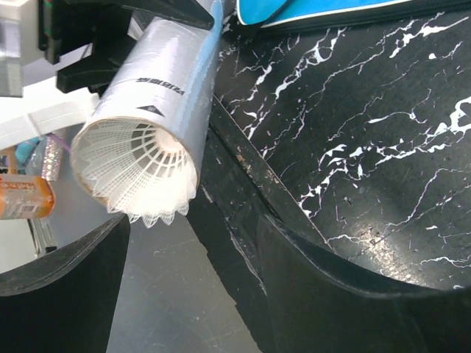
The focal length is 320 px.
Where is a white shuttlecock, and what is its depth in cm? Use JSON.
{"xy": [137, 174], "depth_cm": 17.9}
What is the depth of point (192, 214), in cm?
48.7
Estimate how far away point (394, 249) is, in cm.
31.5
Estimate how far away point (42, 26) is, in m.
0.241
